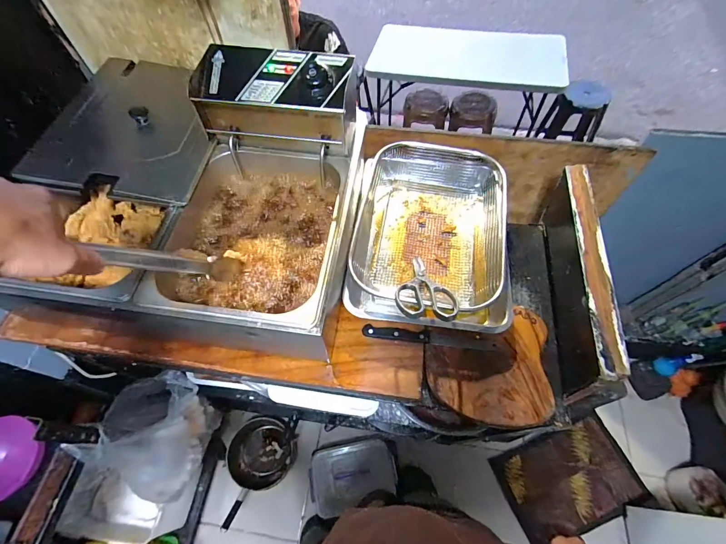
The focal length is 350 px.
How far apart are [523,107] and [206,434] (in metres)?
2.748

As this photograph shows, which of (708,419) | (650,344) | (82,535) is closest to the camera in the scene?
(82,535)

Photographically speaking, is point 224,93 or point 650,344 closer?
point 224,93

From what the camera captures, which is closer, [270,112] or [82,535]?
[270,112]

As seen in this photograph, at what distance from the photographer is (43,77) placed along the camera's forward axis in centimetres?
67.5

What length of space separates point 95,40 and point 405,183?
2.294 feet

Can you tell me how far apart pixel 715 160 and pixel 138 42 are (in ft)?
5.472

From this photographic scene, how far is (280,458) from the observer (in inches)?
51.93

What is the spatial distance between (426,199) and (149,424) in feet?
2.772

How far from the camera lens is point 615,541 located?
124.2 centimetres

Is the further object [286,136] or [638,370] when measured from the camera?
[638,370]

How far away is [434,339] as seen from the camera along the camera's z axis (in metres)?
0.610

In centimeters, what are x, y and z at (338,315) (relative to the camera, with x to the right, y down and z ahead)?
(-4.4, 7.9, 63.0)

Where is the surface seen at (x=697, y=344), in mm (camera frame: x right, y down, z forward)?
(1244, 269, 1284)

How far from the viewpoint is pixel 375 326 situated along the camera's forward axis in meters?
0.616

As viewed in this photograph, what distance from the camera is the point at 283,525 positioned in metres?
1.233

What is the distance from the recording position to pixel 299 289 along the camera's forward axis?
1.830 feet

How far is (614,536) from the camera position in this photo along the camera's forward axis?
125.4 cm

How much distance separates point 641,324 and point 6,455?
1941mm

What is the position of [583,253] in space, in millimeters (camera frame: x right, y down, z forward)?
(354, -30, 556)

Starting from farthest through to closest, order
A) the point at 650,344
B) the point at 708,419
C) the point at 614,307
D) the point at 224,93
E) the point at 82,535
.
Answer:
the point at 650,344, the point at 708,419, the point at 82,535, the point at 224,93, the point at 614,307

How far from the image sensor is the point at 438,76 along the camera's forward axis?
2.510 metres

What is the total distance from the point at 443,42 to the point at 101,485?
119.09 inches
